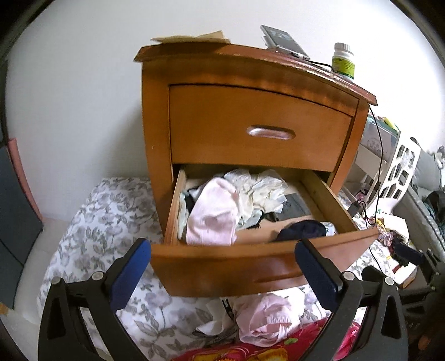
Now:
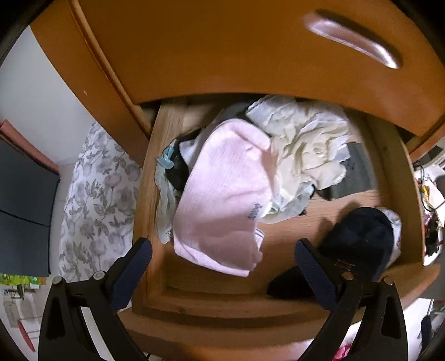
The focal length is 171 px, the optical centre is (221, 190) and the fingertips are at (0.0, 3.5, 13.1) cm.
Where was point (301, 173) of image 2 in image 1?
[253, 204]
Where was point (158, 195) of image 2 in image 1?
[179, 208]
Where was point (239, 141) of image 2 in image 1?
[220, 188]
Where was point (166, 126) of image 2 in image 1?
[182, 181]
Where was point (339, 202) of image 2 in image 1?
[282, 222]
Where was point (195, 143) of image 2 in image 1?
[198, 189]
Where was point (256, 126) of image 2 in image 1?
[228, 181]
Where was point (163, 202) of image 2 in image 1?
[183, 211]
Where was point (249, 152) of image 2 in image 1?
[226, 192]
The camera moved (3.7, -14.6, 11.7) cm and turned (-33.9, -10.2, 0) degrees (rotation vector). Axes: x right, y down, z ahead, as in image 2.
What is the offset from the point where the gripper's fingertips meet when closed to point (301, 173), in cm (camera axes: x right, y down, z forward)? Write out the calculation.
Same point in image 1: (253, 204)
Lens distortion: small
Without the rotation = (253, 204) rotated by (33.9, 10.2, 0) degrees = (294, 92)
Disparity in y = 92 - 173 = -81 px
Pixels from centre = 92 - 190 = -98 px
Depth = (focal length · move down - pixels from centre · move ahead) / disparity = (171 · (-14.6) - (-98) · 11.7) / (-81) = (-2496.6 - (-1146.6)) / (-81) = -1350 / (-81) = 16.7 cm
Right of the camera ≈ 8.4 cm
Down from the camera ≈ -1.9 cm
Offset = (right, down, depth) - fingertips = (8.4, -1.9, 16.7) - (0.0, 3.5, 13.1) = (8.4, -5.4, 3.6) cm
Would closing now pinch that exact spot? no
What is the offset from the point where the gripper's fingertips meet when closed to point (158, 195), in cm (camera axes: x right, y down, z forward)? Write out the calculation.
Same point in image 1: (179, 208)
Lens distortion: small
Without the rotation = (179, 208) rotated by (33.9, 10.2, 0) degrees = (208, 100)
Disparity in y = 100 - 195 = -95 px
Pixels from centre = 100 - 190 = -90 px
Depth = (focal length · move down - pixels from centre · move ahead) / disparity = (171 · (-14.6) - (-90) · 11.7) / (-95) = (-2496.6 - (-1053)) / (-95) = -1443.6 / (-95) = 15.2 cm
Right of the camera ≈ -6.0 cm
Down from the camera ≈ 0.4 cm
Offset = (right, down, depth) - fingertips = (-6.0, 0.4, 15.2) - (0.0, 3.5, 13.1) = (-6.0, -3.1, 2.1) cm
Would closing now pinch that exact spot? no
